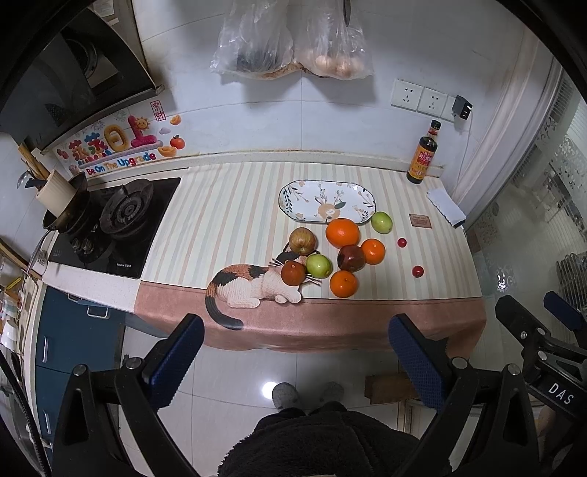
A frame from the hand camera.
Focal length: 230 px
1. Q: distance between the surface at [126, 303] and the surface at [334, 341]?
About 0.567m
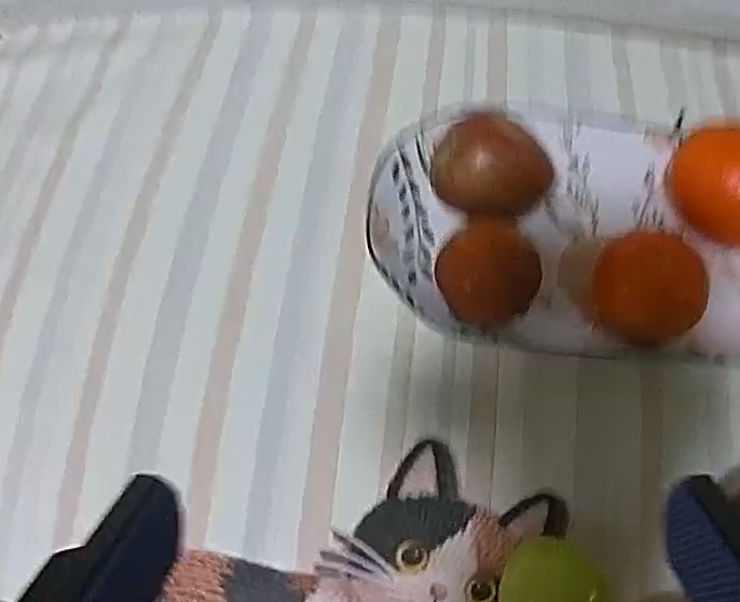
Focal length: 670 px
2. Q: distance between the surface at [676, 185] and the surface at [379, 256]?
About 0.174m
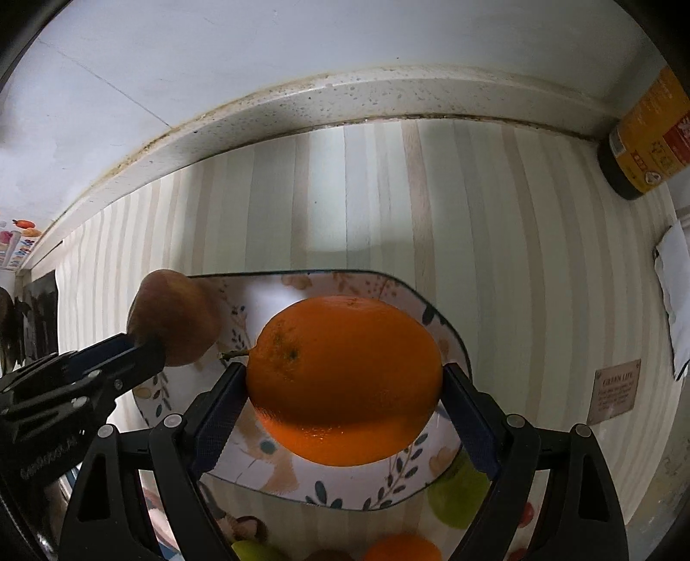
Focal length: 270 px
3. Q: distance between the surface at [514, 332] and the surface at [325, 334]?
About 0.133m
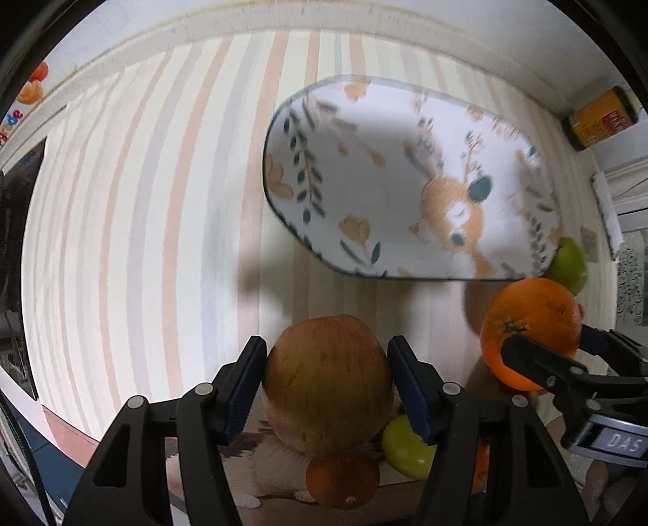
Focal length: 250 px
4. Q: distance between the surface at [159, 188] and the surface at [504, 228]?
About 0.294m
